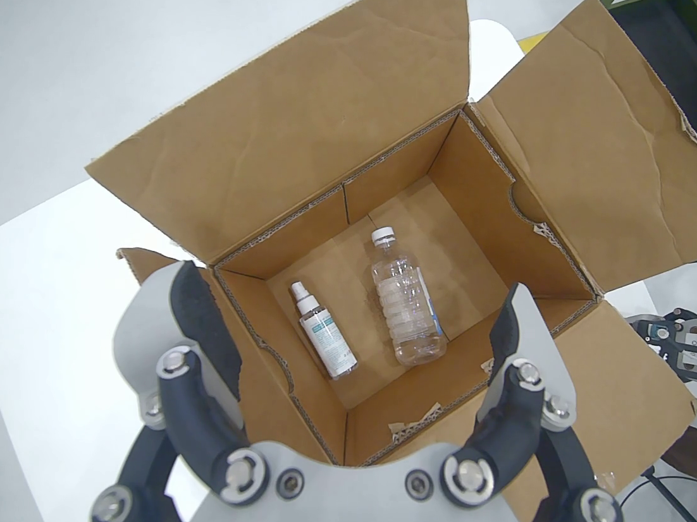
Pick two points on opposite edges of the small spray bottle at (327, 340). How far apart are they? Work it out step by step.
Physical size ≈ 13.8 cm
Edge pixels: (294, 282), (346, 374)
Size in pixels = sqrt((346 - 294)^2 + (374 - 282)^2) = 106 px
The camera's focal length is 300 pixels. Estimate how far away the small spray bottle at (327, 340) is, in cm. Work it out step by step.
Distance = focal length * physical size / size in pixels = 300 * 13.8 / 106 = 39.1 cm
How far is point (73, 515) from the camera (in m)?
0.399
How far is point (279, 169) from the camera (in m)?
0.249
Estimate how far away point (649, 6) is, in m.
0.685
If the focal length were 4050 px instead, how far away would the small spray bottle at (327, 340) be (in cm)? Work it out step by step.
Distance = focal length * physical size / size in pixels = 4050 * 13.8 / 106 = 527.3 cm
